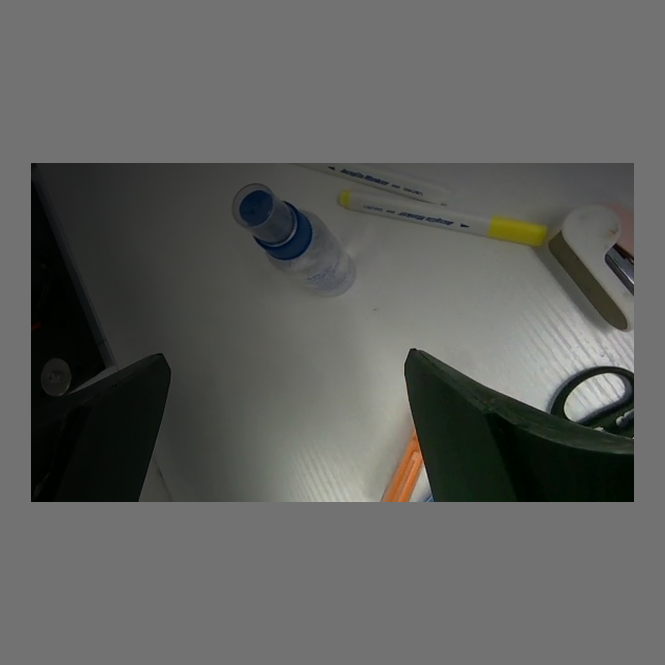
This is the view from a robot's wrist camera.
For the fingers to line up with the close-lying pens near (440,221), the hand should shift 91 millimetres right.
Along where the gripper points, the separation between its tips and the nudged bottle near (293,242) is 50 millimetres.
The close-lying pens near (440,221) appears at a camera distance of 251 millimetres.
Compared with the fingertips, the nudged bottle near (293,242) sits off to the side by 3 millimetres right.
